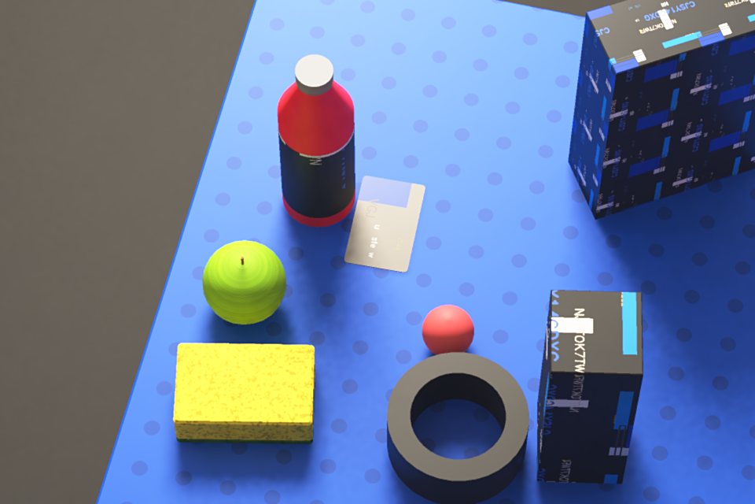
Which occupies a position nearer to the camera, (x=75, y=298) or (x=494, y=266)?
(x=494, y=266)

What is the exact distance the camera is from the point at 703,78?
2093mm

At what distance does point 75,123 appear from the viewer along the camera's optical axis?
3.010m

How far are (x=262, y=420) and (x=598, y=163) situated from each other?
1.143 ft

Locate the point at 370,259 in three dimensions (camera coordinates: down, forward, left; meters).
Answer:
(0.006, 2.216, 0.006)

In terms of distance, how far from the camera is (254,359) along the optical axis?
2.128 metres

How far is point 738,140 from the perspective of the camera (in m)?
2.204

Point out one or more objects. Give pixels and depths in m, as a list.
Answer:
- bottle (317, 145): 2.118 m

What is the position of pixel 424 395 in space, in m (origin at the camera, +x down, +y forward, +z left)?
(0.115, 2.124, -0.038)

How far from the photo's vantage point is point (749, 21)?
6.766 feet

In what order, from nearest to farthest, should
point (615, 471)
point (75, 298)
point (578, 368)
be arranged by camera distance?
point (578, 368) → point (615, 471) → point (75, 298)

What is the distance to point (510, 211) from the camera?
223.9cm

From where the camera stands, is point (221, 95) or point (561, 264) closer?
point (561, 264)

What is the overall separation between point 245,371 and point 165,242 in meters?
0.828

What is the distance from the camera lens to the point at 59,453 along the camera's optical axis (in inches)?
110.56

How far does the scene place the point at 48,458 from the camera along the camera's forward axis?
9.204 ft

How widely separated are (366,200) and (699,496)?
381 mm

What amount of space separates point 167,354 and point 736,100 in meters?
0.508
